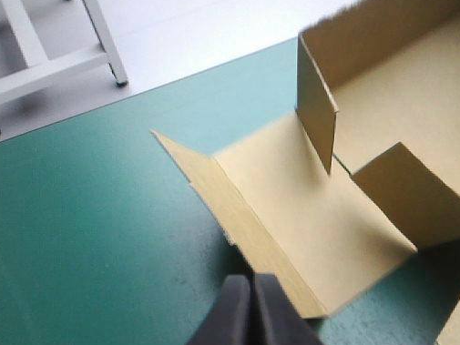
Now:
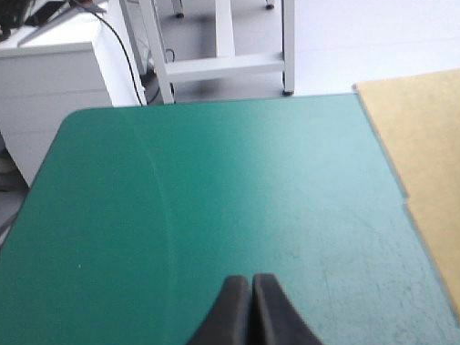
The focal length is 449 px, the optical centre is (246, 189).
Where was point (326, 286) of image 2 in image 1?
hidden
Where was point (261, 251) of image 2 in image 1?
[144, 291]
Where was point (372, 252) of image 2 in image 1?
hidden
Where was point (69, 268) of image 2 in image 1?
out of view
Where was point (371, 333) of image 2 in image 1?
hidden
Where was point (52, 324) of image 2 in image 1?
out of view
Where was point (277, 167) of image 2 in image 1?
[131, 186]
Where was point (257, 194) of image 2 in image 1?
[118, 225]
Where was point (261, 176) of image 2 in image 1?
[116, 202]
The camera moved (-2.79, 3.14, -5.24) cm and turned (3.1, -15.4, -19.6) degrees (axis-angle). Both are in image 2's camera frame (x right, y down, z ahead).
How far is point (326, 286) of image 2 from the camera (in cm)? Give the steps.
In image 1: hidden, so can't triangulate
Depth by eye ≈ 43.6 cm
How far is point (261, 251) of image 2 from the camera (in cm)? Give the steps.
In image 1: (144, 291)
Lens distortion: small
Corrected for the turn = (144, 291) rotated by (-3.1, 15.4, 19.6) degrees = (232, 293)
Shift in y = 293 - 251 = 42 px
Pixels from centre = 293 - 189 = 104 px
Depth = (focal length * move down - pixels from centre * move ahead) / shift = (449 * 3.14 - 104 * (-5.24)) / 42 = (1409.86 - (-544.96)) / 42 = 1954.82 / 42 = 46.5 cm
